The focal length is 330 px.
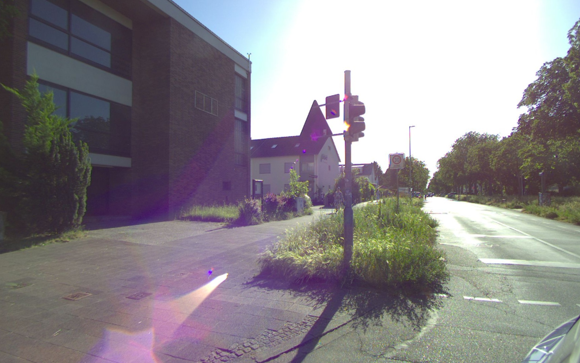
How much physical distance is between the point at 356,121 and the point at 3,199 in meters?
10.2

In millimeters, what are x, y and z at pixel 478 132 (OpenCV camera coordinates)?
(37484, -9332, 68217)

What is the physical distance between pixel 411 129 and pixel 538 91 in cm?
1461

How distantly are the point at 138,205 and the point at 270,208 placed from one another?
21.3 ft

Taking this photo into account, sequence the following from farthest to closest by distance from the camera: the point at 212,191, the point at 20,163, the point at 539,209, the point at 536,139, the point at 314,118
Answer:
1. the point at 536,139
2. the point at 539,209
3. the point at 212,191
4. the point at 20,163
5. the point at 314,118

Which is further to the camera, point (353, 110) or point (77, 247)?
point (77, 247)

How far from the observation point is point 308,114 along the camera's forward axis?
21.4 feet

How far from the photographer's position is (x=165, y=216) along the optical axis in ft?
50.7

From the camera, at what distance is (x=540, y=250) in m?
8.51

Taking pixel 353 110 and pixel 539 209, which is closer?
pixel 353 110

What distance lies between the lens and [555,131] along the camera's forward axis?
21617mm

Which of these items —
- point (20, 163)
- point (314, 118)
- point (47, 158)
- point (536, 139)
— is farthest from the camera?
point (536, 139)

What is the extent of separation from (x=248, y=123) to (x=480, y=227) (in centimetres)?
1502

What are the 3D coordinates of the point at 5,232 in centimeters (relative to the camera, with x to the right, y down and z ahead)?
(-870, 149, 981)

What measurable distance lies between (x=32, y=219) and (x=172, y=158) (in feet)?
22.9

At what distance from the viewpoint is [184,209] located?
16.4 m

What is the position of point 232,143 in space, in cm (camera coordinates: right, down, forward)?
(-362, -230, 2079)

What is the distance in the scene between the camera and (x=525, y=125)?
23.2 m

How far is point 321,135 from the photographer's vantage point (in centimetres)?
634

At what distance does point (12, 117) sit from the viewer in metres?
11.1

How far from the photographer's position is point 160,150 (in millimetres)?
15669

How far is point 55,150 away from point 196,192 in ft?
27.0

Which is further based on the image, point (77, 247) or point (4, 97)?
point (4, 97)
